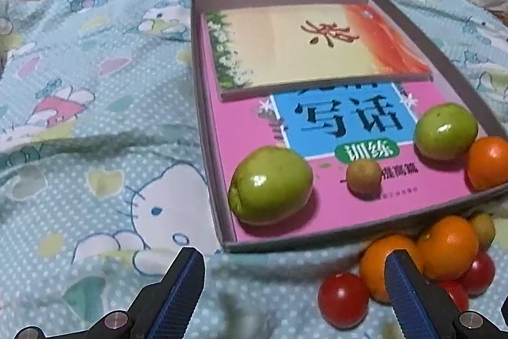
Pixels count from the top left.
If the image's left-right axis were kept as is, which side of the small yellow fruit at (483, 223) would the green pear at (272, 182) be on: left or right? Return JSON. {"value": "left"}
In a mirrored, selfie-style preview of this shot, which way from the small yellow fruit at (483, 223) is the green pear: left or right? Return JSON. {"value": "right"}
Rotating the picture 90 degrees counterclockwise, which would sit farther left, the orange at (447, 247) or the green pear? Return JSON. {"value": "the green pear"}
